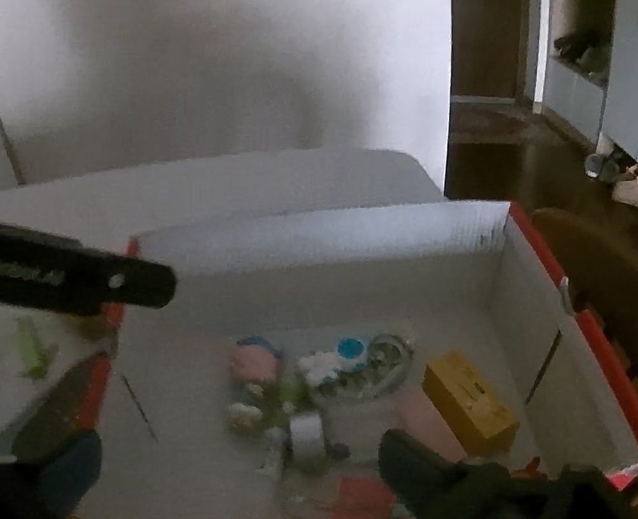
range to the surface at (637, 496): 0.300 meters
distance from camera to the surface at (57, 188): 0.616 meters
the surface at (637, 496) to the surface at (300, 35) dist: 1.152 meters
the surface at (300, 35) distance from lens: 1.130 meters
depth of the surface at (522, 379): 0.323 meters
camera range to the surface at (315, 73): 1.196 meters
